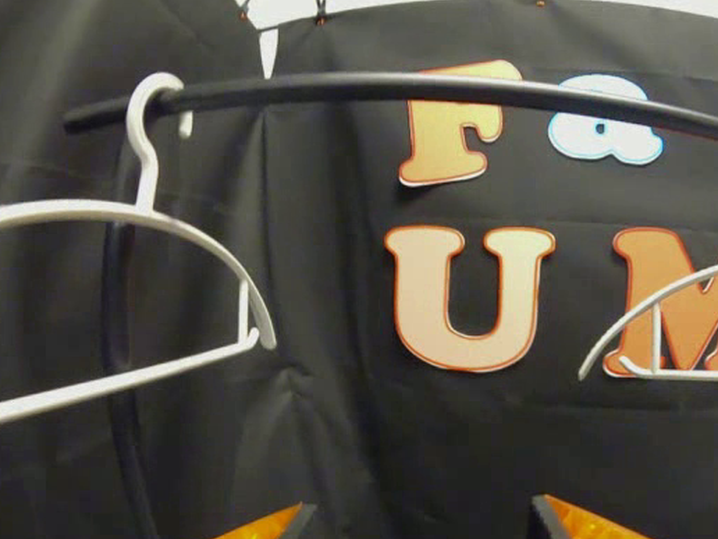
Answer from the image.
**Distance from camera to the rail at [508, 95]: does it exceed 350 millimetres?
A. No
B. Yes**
A. No

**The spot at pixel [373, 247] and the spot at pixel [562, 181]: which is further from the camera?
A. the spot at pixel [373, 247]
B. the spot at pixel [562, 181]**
A. the spot at pixel [373, 247]

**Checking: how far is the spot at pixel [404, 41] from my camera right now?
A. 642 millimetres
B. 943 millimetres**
B. 943 millimetres

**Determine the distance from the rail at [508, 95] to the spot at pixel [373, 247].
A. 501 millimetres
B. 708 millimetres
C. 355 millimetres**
B. 708 millimetres

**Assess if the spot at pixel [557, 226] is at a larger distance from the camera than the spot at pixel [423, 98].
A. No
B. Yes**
B. Yes

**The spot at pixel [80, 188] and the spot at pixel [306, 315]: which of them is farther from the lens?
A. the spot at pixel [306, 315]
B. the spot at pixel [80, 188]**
A. the spot at pixel [306, 315]

